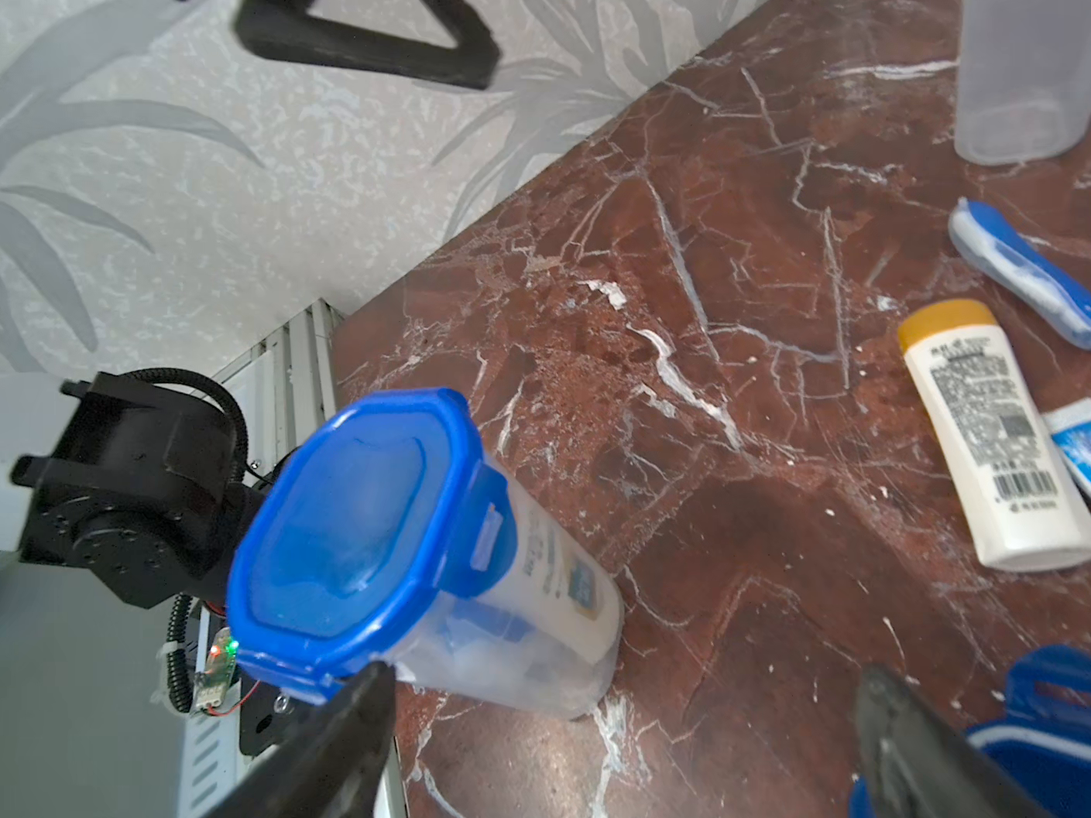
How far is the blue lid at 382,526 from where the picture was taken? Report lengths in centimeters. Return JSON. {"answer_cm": 14.8}
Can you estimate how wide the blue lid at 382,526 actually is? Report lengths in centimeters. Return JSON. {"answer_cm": 8.3}
